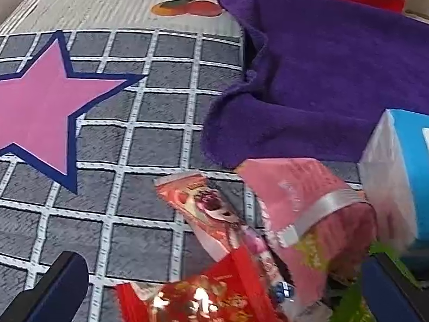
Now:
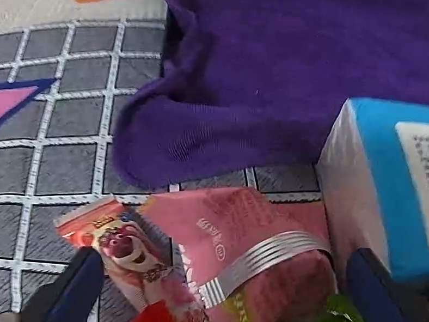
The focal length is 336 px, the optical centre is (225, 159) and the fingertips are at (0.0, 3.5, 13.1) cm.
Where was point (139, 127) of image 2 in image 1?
[227, 117]
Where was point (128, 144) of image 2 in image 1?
[217, 130]
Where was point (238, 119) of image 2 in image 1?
[303, 117]
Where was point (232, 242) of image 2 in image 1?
[305, 197]
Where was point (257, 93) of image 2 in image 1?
[312, 104]
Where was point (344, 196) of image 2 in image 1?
[383, 178]
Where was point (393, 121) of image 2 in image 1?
[421, 126]
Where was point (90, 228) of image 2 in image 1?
[184, 188]
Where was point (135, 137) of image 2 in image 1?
[223, 125]
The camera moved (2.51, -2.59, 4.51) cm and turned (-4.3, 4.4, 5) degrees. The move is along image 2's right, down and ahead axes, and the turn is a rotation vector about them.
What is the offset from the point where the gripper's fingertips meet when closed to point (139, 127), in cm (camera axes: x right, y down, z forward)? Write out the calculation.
Same point in image 1: (227, 117)
Lens distortion: small
Without the rotation = (227, 117) rotated by (4.3, -4.4, -5) degrees = (196, 92)
Disparity in x = 196 - 139 = 57 px
Pixels from centre = 196 - 225 = -29 px
Depth = (focal length · move right - pixels from centre · move ahead) / disparity = (336 · 2.51 - (-29) · 4.51) / 57 = (843.36 - (-130.79)) / 57 = 974.15 / 57 = 17.1 cm
Right of the camera = (x - centre x) · depth / focal length = (139 - 225) · 17.1 / 336 = -4.4 cm
Down from the camera = (y - centre y) · depth / focal length = (127 - 159) · 17.1 / 336 = -1.6 cm
Offset = (right, down, depth) - fingertips = (-4.4, -1.6, 17.1) - (0.0, 3.5, 13.1) = (-4.4, -5.1, 4.0) cm
If I closed now, would that point be between the fingertips? no
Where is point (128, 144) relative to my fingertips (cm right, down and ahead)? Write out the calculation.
Same point in image 1: (217, 130)
Lens distortion: small
Without the rotation = (217, 130) rotated by (4.3, -4.4, -5) degrees = (187, 106)
Disparity in x = 187 - 128 = 59 px
Pixels from centre = 187 - 225 = -38 px
Depth = (focal length · move right - pixels from centre · move ahead) / disparity = (336 · 2.51 - (-38) · 4.51) / 59 = (843.36 - (-171.38)) / 59 = 1014.74 / 59 = 17.2 cm
Right of the camera ≈ -5.1 cm
Down from the camera ≈ -0.8 cm
Offset = (right, down, depth) - fingertips = (-5.1, -0.8, 17.2) - (0.0, 3.5, 13.1) = (-5.1, -4.3, 4.1) cm
If I closed now, would that point be between the fingertips? no
